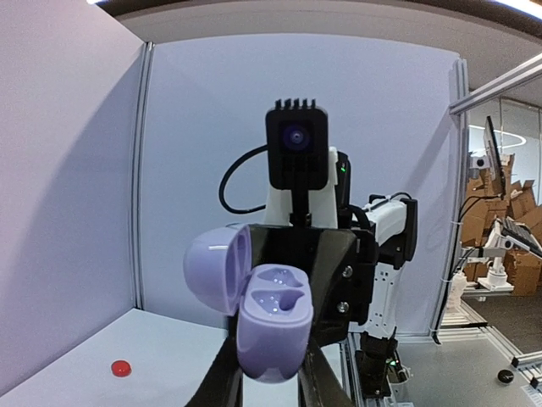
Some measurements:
The distance between the lens and point <135, 24> is 2.366 m.
Point <511, 118> is at a depth of 3.139 m.
Of point <214, 283> and point <495, 287>, the one sitting further away is point <495, 287>.
A straight line from point <495, 287> to point <333, 64> would be 1.256 m long.
From the viewpoint of this photo, point <138, 318> is 0.829 m away.
